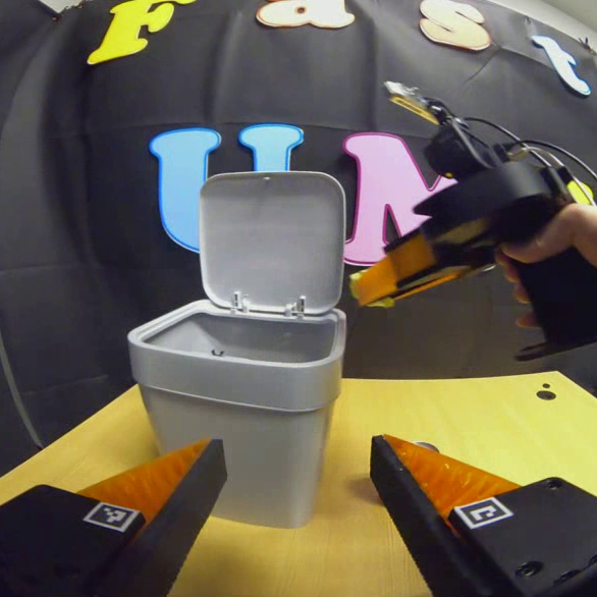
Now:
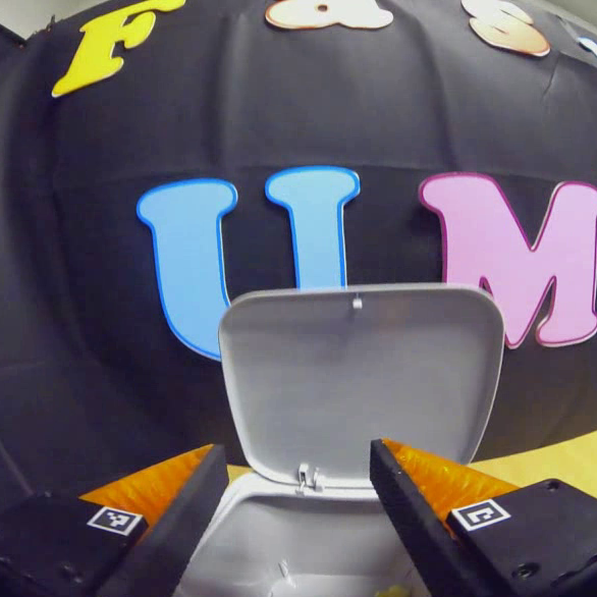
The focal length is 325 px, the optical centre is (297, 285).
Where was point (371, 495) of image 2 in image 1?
[274, 313]
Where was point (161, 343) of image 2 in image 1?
[156, 245]
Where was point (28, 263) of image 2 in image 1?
[57, 185]
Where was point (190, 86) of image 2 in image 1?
[195, 64]
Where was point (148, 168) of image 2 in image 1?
[160, 119]
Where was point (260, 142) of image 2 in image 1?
[239, 105]
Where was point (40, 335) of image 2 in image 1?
[58, 241]
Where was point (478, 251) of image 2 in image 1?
[384, 186]
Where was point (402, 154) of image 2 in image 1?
[337, 119]
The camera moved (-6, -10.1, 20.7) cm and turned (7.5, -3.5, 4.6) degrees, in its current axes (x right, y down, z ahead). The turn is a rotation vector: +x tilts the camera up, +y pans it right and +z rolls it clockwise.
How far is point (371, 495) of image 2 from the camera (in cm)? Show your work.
Match in image 1: (274, 313)
Lens distortion: too large to triangulate
Depth ≈ 21.5 cm
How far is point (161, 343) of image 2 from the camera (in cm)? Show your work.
Match in image 1: (156, 245)
Lens distortion: too large to triangulate
Depth ≈ 48.0 cm
